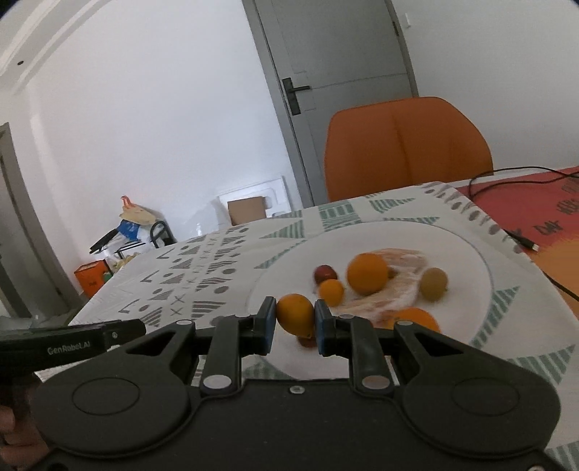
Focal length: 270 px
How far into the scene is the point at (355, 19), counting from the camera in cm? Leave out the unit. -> 120.5
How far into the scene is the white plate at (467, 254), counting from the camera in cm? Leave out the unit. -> 20.6
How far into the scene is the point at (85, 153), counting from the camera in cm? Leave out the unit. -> 160.1
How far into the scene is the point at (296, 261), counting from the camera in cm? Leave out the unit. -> 28.5
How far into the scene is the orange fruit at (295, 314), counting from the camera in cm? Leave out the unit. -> 12.2
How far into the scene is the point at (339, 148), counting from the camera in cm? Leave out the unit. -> 65.4
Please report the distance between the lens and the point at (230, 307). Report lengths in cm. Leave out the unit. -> 29.1
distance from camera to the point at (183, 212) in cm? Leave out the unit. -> 181.9
